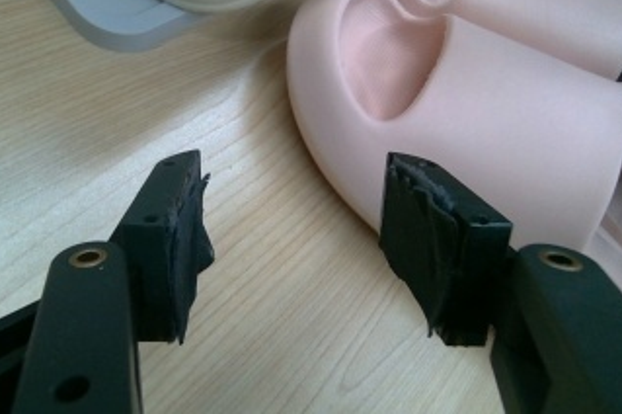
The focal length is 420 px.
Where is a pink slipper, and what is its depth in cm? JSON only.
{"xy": [550, 131], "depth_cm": 15.9}
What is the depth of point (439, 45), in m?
0.196
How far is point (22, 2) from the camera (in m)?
0.173
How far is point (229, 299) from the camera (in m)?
0.165
